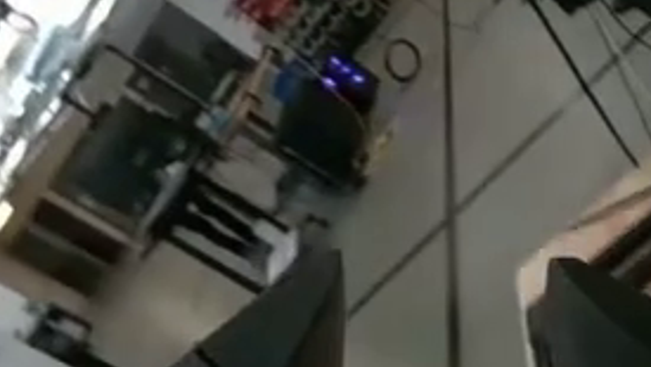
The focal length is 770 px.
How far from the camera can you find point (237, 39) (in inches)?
209.41

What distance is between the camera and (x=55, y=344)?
5536 mm

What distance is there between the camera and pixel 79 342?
554.8cm

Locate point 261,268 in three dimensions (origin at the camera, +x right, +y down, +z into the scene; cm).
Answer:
(-39.4, 52.8, 488.2)

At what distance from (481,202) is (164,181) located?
198.8cm

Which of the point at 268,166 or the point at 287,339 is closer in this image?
the point at 287,339

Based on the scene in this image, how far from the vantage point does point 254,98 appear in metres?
5.086

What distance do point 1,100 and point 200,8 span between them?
140.5 cm

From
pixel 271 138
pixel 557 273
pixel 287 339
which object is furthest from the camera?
pixel 271 138

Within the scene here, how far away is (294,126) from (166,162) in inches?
33.39

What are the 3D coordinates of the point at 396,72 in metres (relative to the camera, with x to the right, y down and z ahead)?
(0.499, -0.779, 5.304)

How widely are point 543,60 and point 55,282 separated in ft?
11.948

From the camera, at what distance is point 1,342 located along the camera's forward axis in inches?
213.05

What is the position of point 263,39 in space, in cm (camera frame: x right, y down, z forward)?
(-42.3, -101.2, 535.4)

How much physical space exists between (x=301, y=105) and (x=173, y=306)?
1.686 metres

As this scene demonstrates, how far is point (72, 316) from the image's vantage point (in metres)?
5.531

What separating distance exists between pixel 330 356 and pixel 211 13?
536.3 cm

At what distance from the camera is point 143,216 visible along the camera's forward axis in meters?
4.408

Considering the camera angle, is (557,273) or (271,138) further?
(271,138)

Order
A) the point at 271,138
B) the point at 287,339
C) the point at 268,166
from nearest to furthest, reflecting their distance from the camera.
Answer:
the point at 287,339 → the point at 271,138 → the point at 268,166

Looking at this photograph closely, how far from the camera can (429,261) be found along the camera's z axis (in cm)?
337.2

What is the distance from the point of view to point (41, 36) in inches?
196.49
